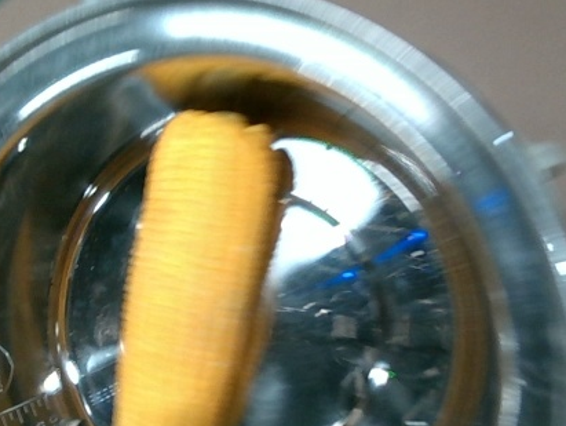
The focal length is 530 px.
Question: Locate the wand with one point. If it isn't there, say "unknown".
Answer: unknown

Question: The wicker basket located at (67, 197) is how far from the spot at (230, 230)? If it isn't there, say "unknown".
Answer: unknown

